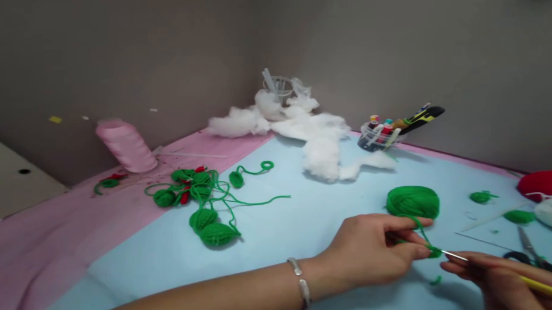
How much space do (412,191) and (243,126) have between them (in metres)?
0.357

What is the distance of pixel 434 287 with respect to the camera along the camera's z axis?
20.6cm

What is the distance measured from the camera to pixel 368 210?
30.1 centimetres

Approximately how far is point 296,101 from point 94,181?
18.50 inches

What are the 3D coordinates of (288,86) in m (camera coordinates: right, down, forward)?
(0.034, -0.257, 0.554)

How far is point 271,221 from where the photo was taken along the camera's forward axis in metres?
0.264

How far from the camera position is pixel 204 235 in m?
0.214

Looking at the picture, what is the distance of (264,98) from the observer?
1.514ft

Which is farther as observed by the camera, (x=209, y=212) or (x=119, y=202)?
(x=119, y=202)

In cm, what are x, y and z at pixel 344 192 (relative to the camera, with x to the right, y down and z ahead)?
(12.3, 9.1, 33.0)

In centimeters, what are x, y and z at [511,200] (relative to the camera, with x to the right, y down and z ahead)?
(45.4, 11.7, 35.4)

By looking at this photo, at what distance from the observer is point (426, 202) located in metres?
0.256

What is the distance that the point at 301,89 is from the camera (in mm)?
495

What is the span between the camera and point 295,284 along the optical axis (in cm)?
14.6

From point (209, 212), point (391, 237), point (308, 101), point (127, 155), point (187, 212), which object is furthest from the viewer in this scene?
point (308, 101)

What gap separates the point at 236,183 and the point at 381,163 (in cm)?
30.2

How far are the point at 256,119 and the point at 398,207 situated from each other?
1.166ft

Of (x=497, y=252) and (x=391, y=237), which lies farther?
(x=497, y=252)

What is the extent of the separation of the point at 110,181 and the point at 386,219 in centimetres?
40.2

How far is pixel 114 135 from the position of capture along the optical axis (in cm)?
27.1

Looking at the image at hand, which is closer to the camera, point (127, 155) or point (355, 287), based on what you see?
point (355, 287)

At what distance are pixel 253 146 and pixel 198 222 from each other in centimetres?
25.9

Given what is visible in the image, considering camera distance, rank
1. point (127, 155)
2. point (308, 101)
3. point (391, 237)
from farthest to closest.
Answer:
point (308, 101)
point (127, 155)
point (391, 237)
